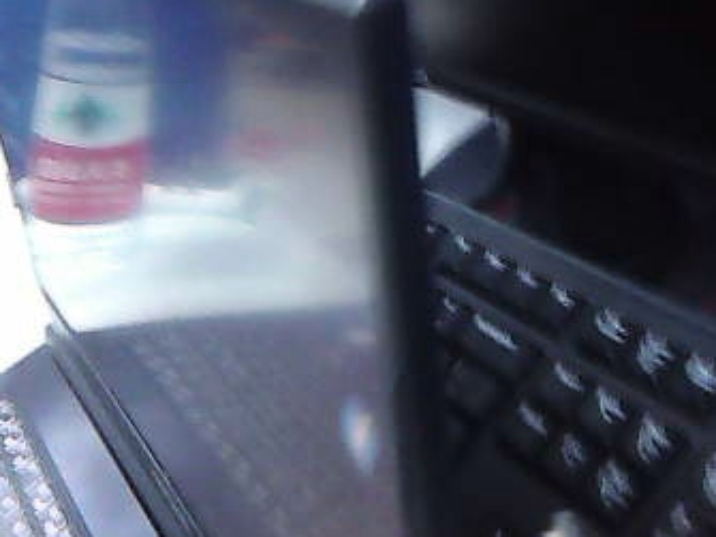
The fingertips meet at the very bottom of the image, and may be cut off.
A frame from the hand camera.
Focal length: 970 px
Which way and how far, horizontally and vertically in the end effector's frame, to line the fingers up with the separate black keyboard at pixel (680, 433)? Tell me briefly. It's 10.0cm right and 14.8cm down.
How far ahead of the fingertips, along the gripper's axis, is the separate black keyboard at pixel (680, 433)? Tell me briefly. 14.9cm along the approach axis.
